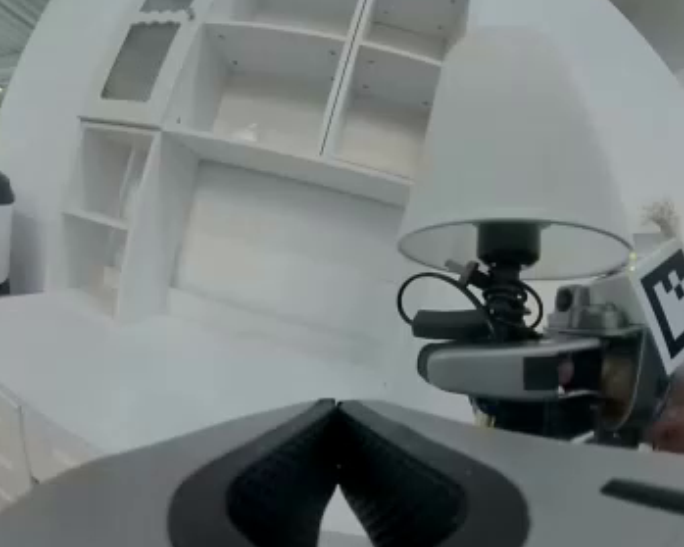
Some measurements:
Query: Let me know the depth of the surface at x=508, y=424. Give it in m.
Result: 0.176 metres
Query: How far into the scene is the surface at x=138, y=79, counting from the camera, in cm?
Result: 59.6 centimetres
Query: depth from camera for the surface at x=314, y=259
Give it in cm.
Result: 89.4 centimetres
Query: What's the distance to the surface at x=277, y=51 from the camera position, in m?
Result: 0.706 metres
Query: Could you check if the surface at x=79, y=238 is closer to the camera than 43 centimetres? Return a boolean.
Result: False
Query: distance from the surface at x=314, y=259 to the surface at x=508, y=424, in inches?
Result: 29.9 inches
